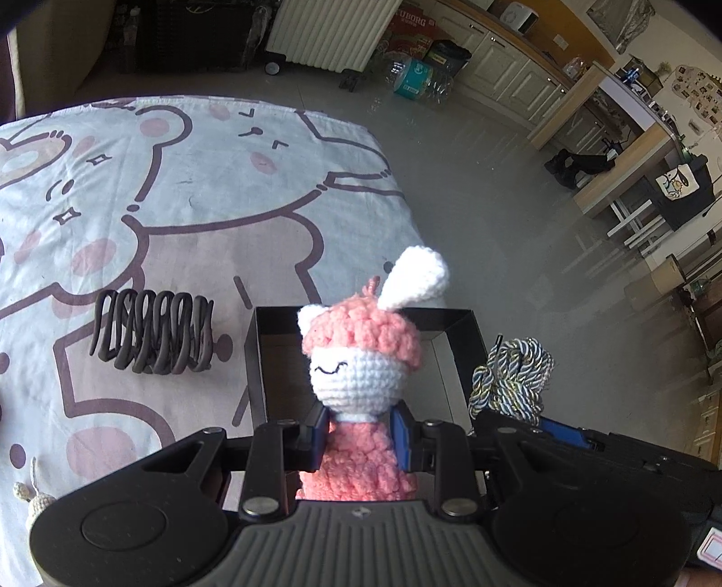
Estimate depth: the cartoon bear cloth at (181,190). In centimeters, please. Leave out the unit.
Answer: 31.5
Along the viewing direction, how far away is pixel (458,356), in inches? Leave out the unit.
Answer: 12.7
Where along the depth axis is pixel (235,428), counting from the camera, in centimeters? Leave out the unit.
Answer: 24.5
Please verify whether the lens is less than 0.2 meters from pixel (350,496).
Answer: yes
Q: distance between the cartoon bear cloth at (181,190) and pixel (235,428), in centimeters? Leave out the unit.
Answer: 26.4
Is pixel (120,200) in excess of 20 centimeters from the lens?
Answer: yes
